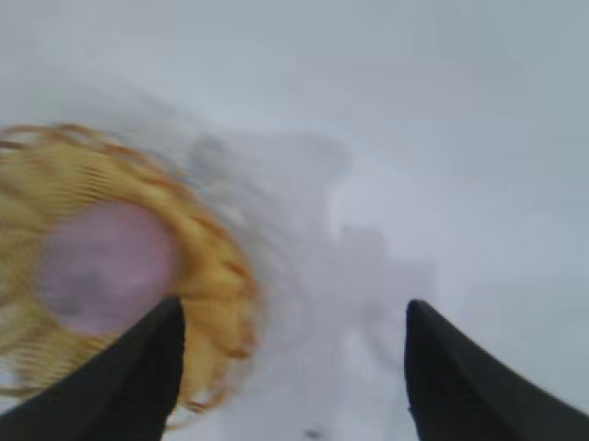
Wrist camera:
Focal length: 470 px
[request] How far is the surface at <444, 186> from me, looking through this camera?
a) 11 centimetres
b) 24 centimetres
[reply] b
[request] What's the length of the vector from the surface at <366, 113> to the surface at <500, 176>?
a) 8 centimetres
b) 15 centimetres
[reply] a
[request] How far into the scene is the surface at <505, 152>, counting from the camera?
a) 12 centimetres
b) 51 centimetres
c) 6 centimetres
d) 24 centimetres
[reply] d
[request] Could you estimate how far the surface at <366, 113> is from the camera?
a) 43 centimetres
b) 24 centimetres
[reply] b
